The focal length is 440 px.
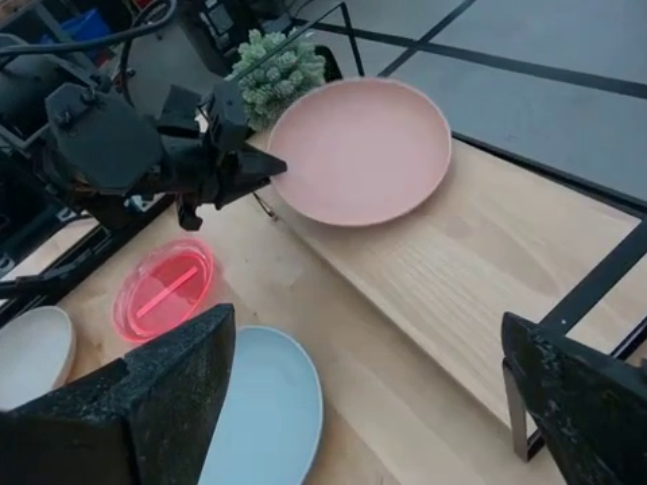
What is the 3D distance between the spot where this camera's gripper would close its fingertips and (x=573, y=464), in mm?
52

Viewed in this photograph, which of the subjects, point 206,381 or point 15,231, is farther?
point 15,231

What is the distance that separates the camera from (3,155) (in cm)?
238.3

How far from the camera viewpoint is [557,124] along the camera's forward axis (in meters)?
1.636

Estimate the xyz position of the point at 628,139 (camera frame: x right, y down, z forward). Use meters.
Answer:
(1.037, -0.350, 1.477)

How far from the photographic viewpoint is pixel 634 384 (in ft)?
0.217

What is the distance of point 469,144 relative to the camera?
49.4 cm

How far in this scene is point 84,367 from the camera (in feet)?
1.824

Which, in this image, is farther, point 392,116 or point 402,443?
point 392,116

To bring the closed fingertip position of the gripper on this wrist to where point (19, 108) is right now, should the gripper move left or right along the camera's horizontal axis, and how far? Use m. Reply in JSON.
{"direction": "left", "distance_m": 0.241}

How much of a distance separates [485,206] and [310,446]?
0.873 ft

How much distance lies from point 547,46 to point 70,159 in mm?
2157

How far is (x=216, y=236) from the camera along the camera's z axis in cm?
61.2

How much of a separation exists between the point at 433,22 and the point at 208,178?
2.413m

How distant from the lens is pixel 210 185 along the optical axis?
0.420 m

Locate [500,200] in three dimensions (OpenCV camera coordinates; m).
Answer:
(0.165, -0.039, 0.407)

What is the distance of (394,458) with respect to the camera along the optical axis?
0.351 metres

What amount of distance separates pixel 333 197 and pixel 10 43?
0.312 metres

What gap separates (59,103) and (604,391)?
32.9 cm

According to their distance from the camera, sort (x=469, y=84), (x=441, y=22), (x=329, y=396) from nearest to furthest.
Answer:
1. (x=329, y=396)
2. (x=469, y=84)
3. (x=441, y=22)

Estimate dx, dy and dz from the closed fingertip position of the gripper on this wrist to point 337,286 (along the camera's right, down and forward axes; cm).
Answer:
(0.6, 2.9, 36.9)

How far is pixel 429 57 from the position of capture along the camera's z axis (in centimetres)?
222.5

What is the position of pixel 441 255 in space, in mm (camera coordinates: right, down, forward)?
(107, 12, 397)

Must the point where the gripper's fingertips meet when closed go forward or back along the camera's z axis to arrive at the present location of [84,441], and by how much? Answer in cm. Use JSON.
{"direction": "back", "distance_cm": 5.8}

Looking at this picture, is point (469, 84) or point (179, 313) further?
point (469, 84)

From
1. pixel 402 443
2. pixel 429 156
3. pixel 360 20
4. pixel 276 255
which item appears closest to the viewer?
pixel 402 443

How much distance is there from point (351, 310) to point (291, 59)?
352 mm
